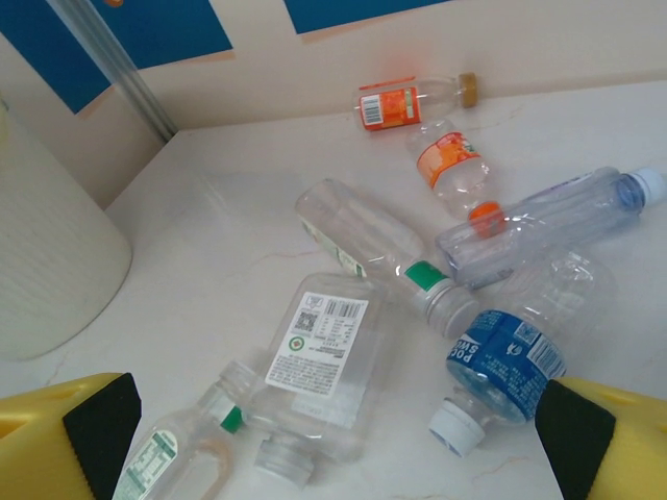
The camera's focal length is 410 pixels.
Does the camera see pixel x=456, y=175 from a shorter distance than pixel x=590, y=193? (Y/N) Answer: N
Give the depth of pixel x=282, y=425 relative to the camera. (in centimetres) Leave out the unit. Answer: 28.6
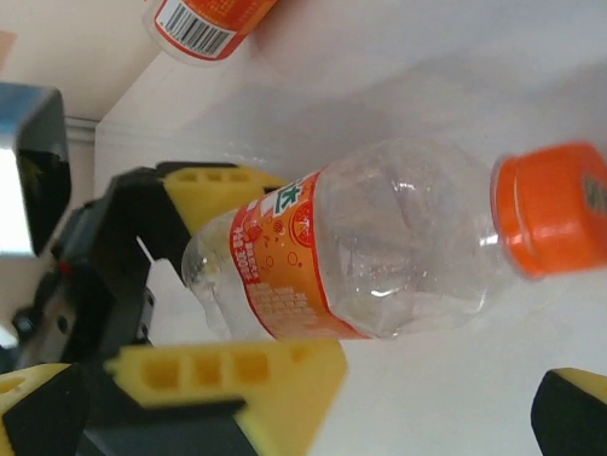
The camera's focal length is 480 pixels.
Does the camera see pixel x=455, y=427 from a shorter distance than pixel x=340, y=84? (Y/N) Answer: Y
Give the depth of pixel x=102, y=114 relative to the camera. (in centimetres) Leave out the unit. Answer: 64.6
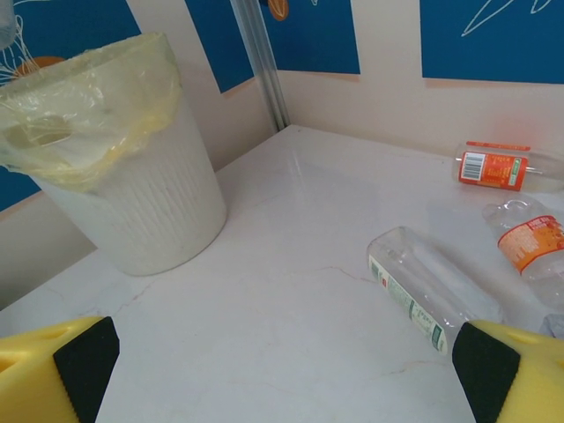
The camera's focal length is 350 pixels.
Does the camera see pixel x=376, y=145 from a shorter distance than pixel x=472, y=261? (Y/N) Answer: N
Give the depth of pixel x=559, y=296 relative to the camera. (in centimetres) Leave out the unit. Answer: 32.3
